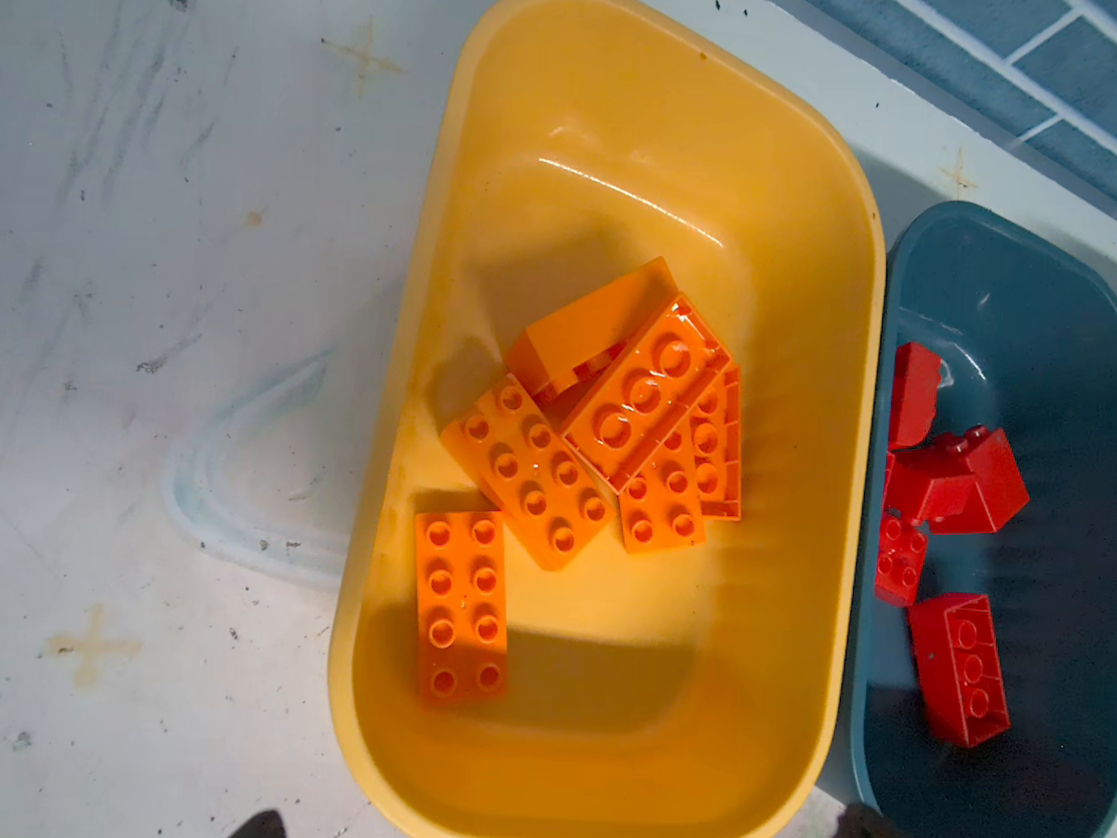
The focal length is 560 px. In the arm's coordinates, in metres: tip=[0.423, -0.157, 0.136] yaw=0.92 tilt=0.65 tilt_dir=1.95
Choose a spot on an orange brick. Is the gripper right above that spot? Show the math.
Orange brick: pixel (637, 403)
Going straight down, the gripper lands at: (441, 685)
Offset right in the picture ≈ 0.069 m
Offset up in the picture ≈ 0.094 m
Picture right, in the arm's axes = (cos(yaw), sin(yaw)) = (cos(0.92), sin(0.92)) = (0.606, 0.796)
Picture up, in the arm's axes = (-sin(yaw), cos(yaw)) = (-0.796, 0.606)
Move = offset right * picture right + offset up * picture up = 0.069 * (0.606, 0.796) + 0.094 * (-0.796, 0.606) = (-0.033, 0.112) m
Target = tip + move = (0.423, -0.157) + (-0.033, 0.112) = (0.390, -0.045) m
Distance to move = sqrt((-0.033)^2 + 0.112^2) = 0.117 m
Lined up (within 0.02 m)? 0.117 >= 0.02, so no
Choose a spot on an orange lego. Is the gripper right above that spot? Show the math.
Orange lego: pixel (505, 445)
Going straight down, the gripper lands at: (441, 685)
Offset right in the picture ≈ 0.021 m
Offset up in the picture ≈ 0.079 m
Picture right, in the arm's axes = (cos(yaw), sin(yaw)) = (cos(0.92), sin(0.92)) = (0.606, 0.796)
Picture up, in the arm's axes = (-sin(yaw), cos(yaw)) = (-0.796, 0.606)
Move = offset right * picture right + offset up * picture up = 0.021 * (0.606, 0.796) + 0.079 * (-0.796, 0.606) = (-0.050, 0.065) m
Target = tip + move = (0.423, -0.157) + (-0.050, 0.065) = (0.373, -0.092) m
Distance to move = sqrt((-0.050)^2 + 0.065^2) = 0.082 m
Lined up (within 0.02 m)? 0.082 >= 0.02, so no
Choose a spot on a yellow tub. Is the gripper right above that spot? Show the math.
Yellow tub: pixel (620, 147)
Going straight down, the gripper lands at: (441, 685)
Offset right in the picture ≈ 0.067 m
Offset up in the picture ≈ 0.196 m
Picture right, in the arm's axes = (cos(yaw), sin(yaw)) = (cos(0.92), sin(0.92)) = (0.606, 0.796)
Picture up, in the arm's axes = (-sin(yaw), cos(yaw)) = (-0.796, 0.606)
Move = offset right * picture right + offset up * picture up = 0.067 * (0.606, 0.796) + 0.196 * (-0.796, 0.606) = (-0.115, 0.172) m
Target = tip + move = (0.423, -0.157) + (-0.115, 0.172) = (0.308, 0.015) m
Distance to move = sqrt((-0.115)^2 + 0.172^2) = 0.207 m
Lined up (within 0.02 m)? 0.207 >= 0.02, so no
